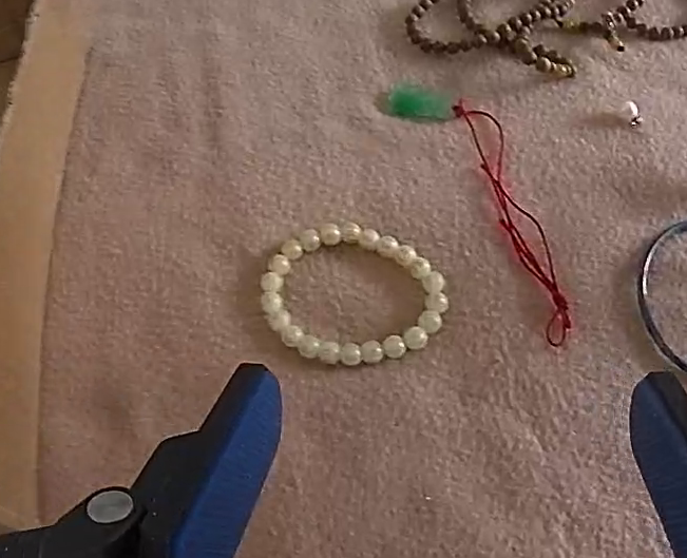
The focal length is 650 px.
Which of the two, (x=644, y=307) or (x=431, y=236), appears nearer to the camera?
(x=644, y=307)

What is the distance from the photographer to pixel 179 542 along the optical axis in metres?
0.077

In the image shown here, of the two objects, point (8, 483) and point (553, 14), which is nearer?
point (8, 483)

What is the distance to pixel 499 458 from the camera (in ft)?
0.659

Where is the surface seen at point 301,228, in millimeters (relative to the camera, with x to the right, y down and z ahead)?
(-16, -19, 248)

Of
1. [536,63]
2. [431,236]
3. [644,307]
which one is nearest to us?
[644,307]

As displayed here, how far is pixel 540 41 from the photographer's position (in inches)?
11.30

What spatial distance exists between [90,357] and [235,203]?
3.29 inches

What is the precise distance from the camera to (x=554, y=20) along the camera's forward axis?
287 mm

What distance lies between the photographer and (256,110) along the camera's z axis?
0.281m

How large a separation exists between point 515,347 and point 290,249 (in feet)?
0.289

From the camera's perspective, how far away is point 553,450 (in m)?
0.199

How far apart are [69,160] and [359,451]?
0.184 metres

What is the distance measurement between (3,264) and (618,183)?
0.233 meters

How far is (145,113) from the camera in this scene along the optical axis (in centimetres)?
28.7

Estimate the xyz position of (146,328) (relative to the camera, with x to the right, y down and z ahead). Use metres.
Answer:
(-0.074, 0.019, 0.235)

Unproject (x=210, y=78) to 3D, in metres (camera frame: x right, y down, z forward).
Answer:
(-0.065, -0.092, 0.294)

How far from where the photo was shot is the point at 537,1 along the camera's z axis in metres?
0.302

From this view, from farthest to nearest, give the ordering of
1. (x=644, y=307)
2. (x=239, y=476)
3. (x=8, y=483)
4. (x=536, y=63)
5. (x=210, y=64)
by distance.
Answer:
(x=210, y=64)
(x=536, y=63)
(x=644, y=307)
(x=8, y=483)
(x=239, y=476)

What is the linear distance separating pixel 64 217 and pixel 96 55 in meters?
0.103

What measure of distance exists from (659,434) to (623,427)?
115 millimetres

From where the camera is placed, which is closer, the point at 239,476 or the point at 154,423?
the point at 239,476

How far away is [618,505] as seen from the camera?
0.188m
